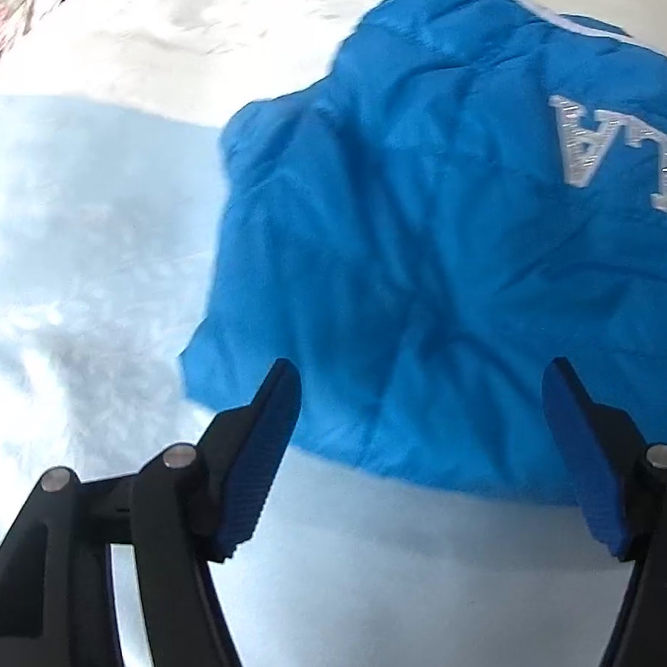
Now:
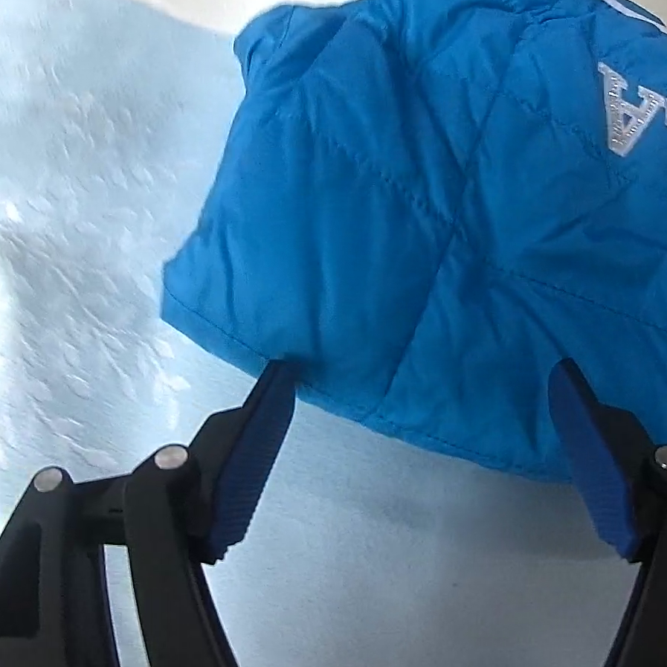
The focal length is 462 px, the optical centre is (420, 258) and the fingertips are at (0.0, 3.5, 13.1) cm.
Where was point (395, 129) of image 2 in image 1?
[352, 214]
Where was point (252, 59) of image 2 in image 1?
[231, 162]
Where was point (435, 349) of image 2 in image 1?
[405, 403]
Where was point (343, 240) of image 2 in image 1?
[315, 323]
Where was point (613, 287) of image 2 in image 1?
[577, 321]
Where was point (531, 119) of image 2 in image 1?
[481, 174]
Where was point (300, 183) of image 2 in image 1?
[274, 278]
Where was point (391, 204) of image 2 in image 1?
[353, 285]
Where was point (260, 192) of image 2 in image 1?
[243, 290]
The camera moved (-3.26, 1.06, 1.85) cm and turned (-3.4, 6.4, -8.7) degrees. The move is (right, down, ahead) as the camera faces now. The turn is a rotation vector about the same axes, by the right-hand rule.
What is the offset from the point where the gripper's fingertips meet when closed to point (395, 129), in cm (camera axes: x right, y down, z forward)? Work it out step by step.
Match in image 1: (352, 214)
Lens distortion: small
Without the rotation = (352, 214) rotated by (3.4, -6.4, 8.7) degrees = (307, 171)
Disparity in x = 307 - 395 = -88 px
Pixels from centre = 307 - 420 = -113 px
Depth = (focal length * move right - pixels from centre * move ahead) / disparity = (462 * (-3.26) - (-113) * 1.85) / (-88) = (-1506.12 - (-209.05)) / (-88) = -1297.07 / (-88) = 14.7 cm
Right of the camera: about -0.8 cm
Down from the camera: about -4.3 cm
From the fingertips = (right, down, depth) - fingertips = (-0.8, -4.3, 14.7) - (0.0, 3.5, 13.1) = (-0.8, -7.8, 1.6) cm
Would closing now pinch that exact spot? no
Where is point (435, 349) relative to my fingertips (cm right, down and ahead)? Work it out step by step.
Match in image 1: (405, 403)
Lens distortion: small
Without the rotation = (405, 403) rotated by (3.4, -6.4, 8.7) degrees = (334, 367)
Disparity in x = 334 - 435 = -101 px
Pixels from centre = 334 - 420 = -86 px
Depth = (focal length * move right - pixels from centre * move ahead) / disparity = (462 * (-3.26) - (-86) * 1.85) / (-101) = (-1506.12 - (-159.1)) / (-101) = -1347.02 / (-101) = 13.3 cm
Right of the camera = (x - centre x) * depth / focal length = (435 - 420) * 13.3 / 462 = 0.4 cm
Down from the camera = (y - centre y) * depth / focal length = (349 - 258) * 13.3 / 462 = 2.6 cm
From the fingertips = (right, down, depth) - fingertips = (0.4, 2.6, 13.3) - (0.0, 3.5, 13.1) = (0.4, -0.9, 0.2) cm
Would closing now pinch that exact spot? maybe
